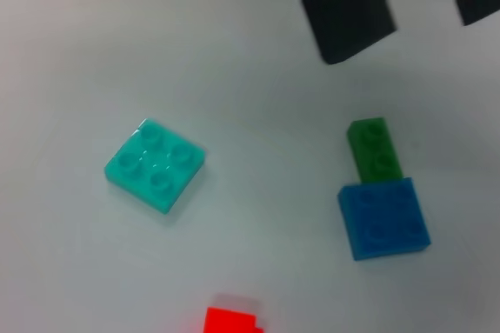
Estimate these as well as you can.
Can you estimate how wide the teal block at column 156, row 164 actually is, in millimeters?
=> The teal block at column 156, row 164: about 32 mm.
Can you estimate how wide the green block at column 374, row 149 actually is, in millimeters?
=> The green block at column 374, row 149: about 18 mm.
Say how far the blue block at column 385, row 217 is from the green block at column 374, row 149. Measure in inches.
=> It's about 1.3 in.
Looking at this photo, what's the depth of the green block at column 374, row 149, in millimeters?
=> I'd estimate 235 mm.
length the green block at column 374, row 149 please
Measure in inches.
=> Probably 1.2 in.
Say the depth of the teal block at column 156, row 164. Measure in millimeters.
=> The camera is 224 mm from the teal block at column 156, row 164.
